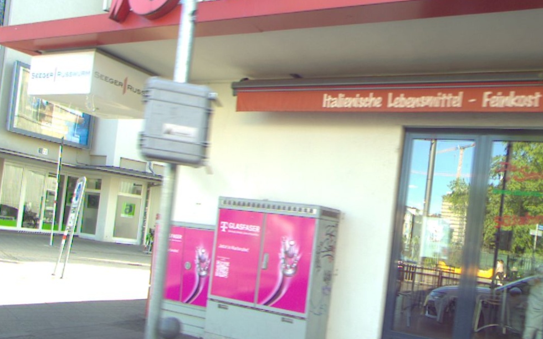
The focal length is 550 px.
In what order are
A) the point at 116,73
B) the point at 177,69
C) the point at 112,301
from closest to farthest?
the point at 177,69 → the point at 116,73 → the point at 112,301

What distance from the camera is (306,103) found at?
6.36 meters

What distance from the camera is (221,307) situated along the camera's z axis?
6.43 m

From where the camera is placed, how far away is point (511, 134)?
5470 millimetres

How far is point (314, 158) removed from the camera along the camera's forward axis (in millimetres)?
6633

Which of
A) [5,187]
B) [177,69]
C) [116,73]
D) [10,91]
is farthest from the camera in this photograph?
[5,187]

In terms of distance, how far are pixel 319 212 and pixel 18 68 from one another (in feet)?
70.7

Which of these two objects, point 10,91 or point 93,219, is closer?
point 10,91

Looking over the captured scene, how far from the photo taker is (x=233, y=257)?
6428 millimetres

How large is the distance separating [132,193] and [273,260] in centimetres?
2401

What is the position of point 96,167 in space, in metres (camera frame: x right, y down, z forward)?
(-8.27, -0.03, 27.18)

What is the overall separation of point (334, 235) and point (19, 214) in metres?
21.7

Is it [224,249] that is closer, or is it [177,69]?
[177,69]

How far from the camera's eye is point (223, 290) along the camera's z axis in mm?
6426

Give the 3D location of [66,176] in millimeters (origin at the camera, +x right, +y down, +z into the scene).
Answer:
(-9418, 376, 26593)

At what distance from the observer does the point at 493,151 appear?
5540mm

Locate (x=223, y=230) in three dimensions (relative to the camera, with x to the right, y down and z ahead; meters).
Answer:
(-0.56, 0.70, 6.56)

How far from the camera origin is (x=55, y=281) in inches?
454

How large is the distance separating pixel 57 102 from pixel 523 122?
5.80 meters

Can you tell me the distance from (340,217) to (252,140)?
5.31 feet

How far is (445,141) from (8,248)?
17879 millimetres

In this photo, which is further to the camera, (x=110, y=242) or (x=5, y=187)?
(x=5, y=187)

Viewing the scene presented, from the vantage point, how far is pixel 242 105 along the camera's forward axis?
684 cm
